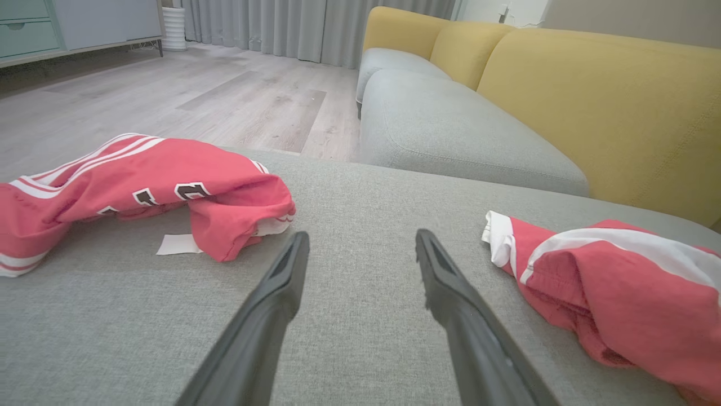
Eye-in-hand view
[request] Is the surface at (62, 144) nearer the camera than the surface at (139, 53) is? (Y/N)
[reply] Y
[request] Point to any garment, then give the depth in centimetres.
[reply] (141, 186), 20.8 cm
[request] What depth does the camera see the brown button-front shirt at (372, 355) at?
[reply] Brown button-front shirt not found
